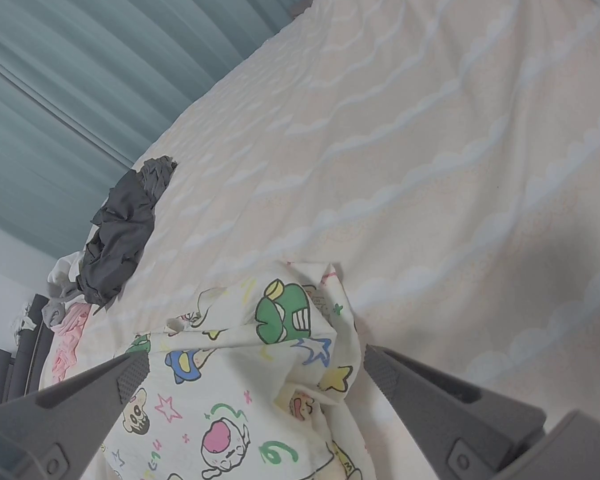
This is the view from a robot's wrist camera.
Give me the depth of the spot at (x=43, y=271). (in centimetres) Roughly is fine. ~137 centimetres
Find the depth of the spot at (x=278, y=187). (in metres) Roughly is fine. ~0.26 metres
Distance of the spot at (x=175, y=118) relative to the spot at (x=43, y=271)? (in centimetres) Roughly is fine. ~209 centimetres
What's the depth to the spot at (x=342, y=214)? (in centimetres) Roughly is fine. ~20 centimetres
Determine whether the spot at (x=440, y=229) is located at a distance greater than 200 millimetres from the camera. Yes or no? no
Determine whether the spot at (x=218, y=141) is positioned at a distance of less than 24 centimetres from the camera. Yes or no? no
